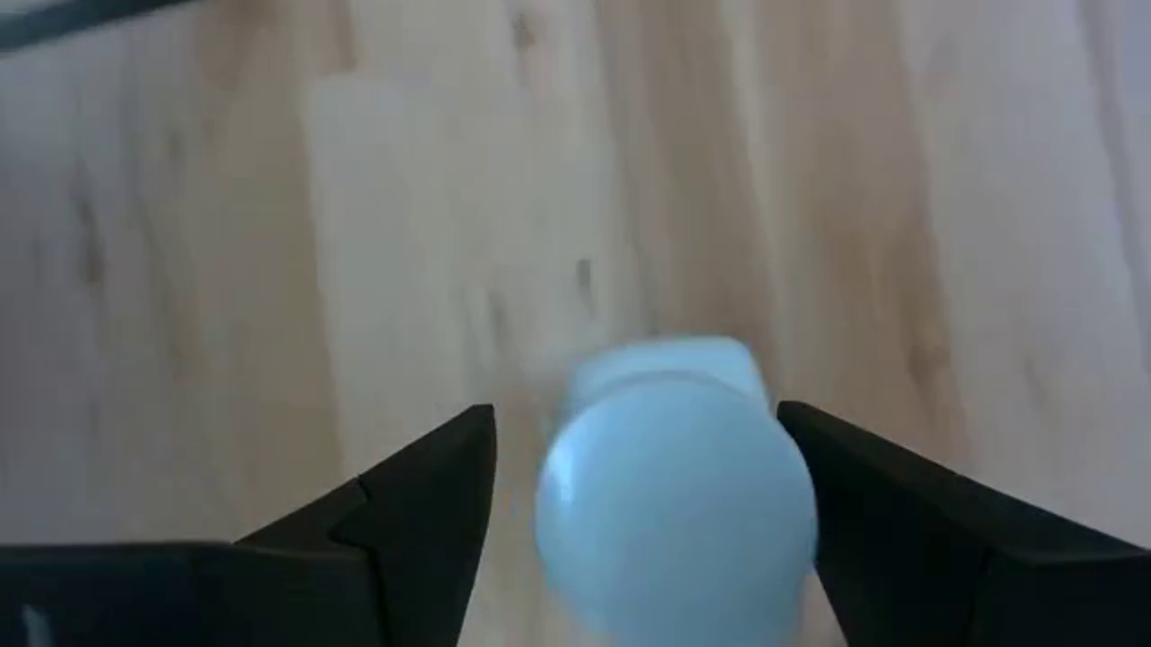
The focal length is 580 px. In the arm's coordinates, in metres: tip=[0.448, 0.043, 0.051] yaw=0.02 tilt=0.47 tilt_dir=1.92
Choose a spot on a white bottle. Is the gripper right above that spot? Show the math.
White bottle: pixel (675, 486)
Spot straight below the gripper: (634, 430)
Offset right in the image ≈ 0.008 m
Offset up in the image ≈ -0.004 m
Image right, in the arm's axes = (cos(yaw), sin(yaw)) = (cos(0.02), sin(0.02)) = (1.000, 0.020)
Image up, in the arm's axes = (-sin(yaw), cos(yaw)) = (-0.020, 1.000)
Move = offset right × image right + offset up × image up = 0.008 × (1.000, 0.020) + (-0.004) × (-0.020, 1.000) = (0.008, -0.004) m
Target = tip + move = (0.448, 0.043) + (0.008, -0.004) = (0.456, 0.039) m
Distance to move = √(0.008² + (-0.004)²) = 0.009 m
Lined up (within 0.02 m)? 0.009 < 0.02, so yes
